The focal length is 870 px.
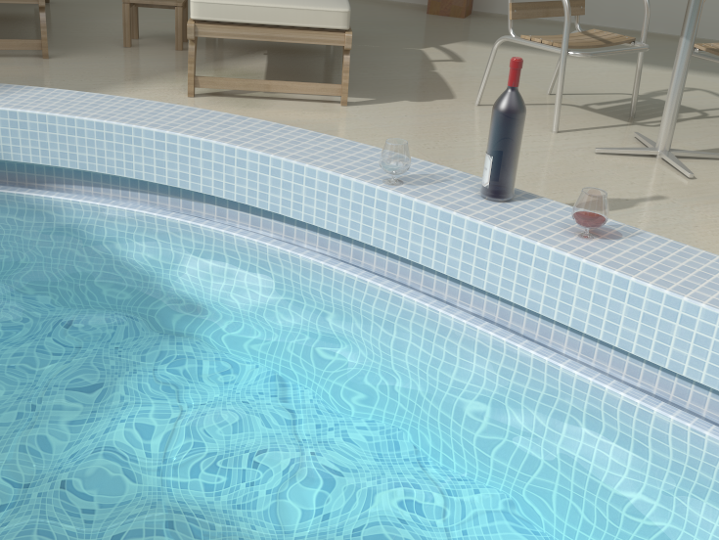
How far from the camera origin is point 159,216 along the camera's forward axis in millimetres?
3245

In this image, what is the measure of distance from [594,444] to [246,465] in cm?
85

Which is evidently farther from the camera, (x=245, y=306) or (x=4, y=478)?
(x=245, y=306)

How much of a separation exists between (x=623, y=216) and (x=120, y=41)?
10.4 ft

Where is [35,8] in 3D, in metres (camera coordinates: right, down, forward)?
(-2.12, -1.71, 5.63)

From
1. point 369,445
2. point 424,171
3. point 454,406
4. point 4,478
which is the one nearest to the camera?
point 4,478

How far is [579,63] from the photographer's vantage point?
5.33m

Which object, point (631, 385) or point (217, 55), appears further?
point (217, 55)

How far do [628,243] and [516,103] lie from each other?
0.52 metres

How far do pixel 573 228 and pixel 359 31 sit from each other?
142 inches

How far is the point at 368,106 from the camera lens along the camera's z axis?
13.0ft

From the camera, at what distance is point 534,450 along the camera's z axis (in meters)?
2.10

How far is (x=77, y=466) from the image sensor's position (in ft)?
6.29

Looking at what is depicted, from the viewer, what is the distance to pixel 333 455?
2.02 meters

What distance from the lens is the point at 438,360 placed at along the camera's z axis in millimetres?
2452

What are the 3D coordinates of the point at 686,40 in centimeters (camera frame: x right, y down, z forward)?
(127, -89, 335)

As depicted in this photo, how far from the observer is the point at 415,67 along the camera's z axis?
4.82 metres

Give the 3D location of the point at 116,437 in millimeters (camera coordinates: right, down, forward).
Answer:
(-563, 389, 2020)

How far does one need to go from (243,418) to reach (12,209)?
62.1 inches

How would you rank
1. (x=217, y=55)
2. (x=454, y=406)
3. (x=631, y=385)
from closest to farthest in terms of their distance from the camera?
(x=454, y=406) < (x=631, y=385) < (x=217, y=55)

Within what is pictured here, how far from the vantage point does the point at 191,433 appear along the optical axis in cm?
206

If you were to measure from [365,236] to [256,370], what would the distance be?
0.69 meters
